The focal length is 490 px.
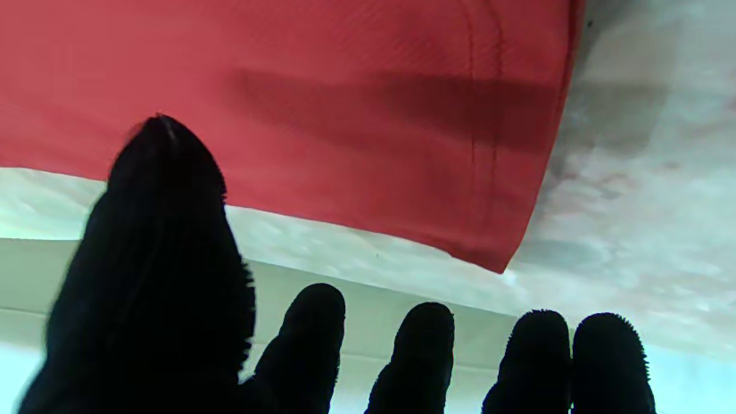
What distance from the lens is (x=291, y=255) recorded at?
0.917 ft

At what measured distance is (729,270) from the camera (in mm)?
169

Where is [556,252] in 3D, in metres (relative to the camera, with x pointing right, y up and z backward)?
(0.071, -0.017, -0.190)

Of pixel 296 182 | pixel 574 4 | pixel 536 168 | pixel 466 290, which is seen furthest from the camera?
pixel 466 290

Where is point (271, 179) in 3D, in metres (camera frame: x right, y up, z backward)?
(-0.040, 0.011, -0.200)

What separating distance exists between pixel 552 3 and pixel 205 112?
117 mm

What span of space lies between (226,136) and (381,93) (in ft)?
0.231

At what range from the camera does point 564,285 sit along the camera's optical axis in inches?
8.44

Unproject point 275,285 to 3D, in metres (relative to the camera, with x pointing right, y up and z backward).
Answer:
(-0.058, -0.049, -0.304)

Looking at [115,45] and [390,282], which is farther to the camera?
[390,282]

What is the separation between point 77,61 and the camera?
16.1cm

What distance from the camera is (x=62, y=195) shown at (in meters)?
0.312

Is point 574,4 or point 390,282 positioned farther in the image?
point 390,282

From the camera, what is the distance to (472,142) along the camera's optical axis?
14.1 centimetres

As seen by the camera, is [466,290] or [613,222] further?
[466,290]

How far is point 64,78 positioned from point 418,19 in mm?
139

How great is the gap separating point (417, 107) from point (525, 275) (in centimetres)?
11.3

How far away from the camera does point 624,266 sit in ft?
0.605

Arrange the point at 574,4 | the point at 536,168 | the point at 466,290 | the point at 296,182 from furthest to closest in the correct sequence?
the point at 466,290 → the point at 296,182 → the point at 536,168 → the point at 574,4

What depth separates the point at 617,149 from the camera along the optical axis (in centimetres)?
13.1

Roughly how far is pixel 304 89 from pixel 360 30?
3.1 cm

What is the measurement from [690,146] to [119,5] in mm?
154

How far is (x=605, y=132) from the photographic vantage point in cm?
12.7
